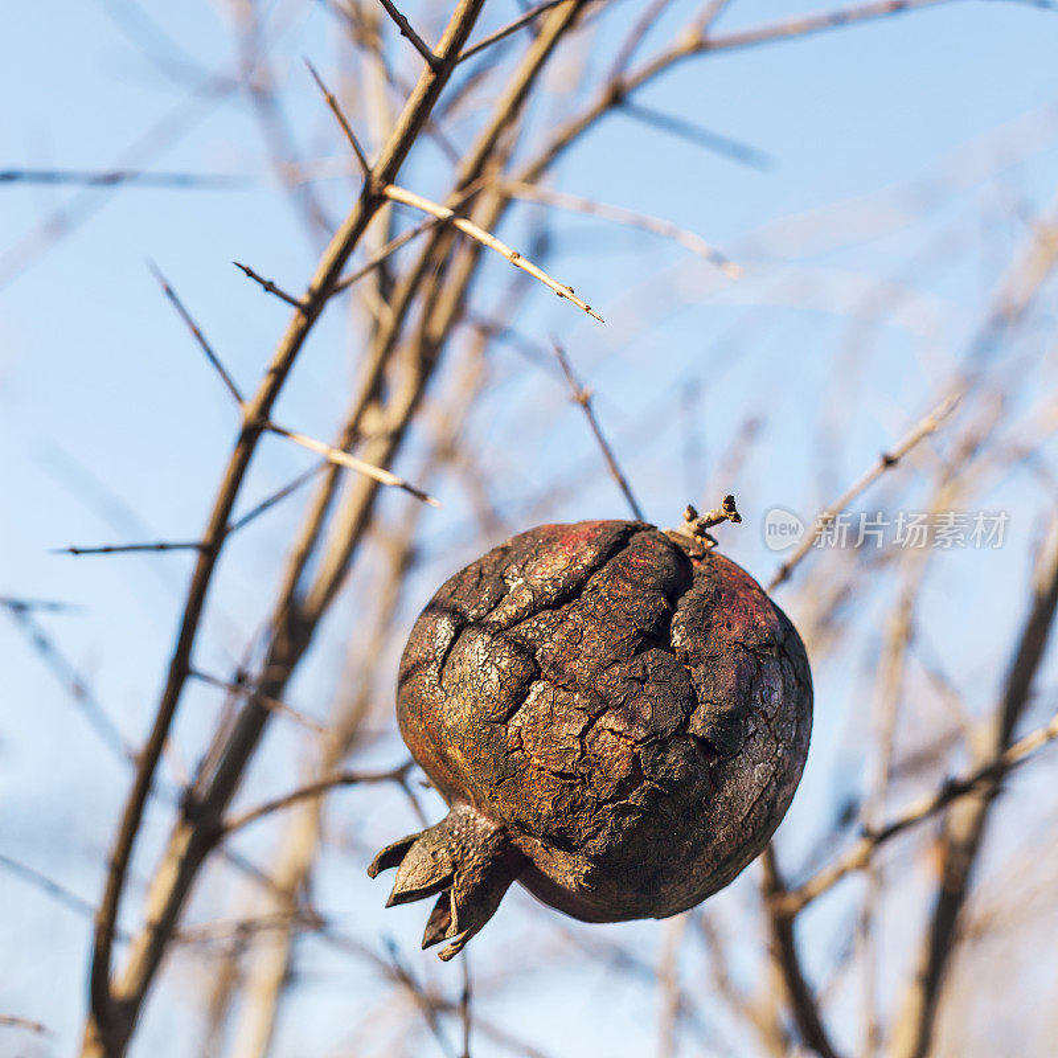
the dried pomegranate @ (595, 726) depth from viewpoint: 262 millimeters
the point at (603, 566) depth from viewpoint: 275 millimeters
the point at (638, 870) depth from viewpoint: 265 millimeters
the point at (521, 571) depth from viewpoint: 279 millimeters
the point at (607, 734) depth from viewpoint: 262 millimeters
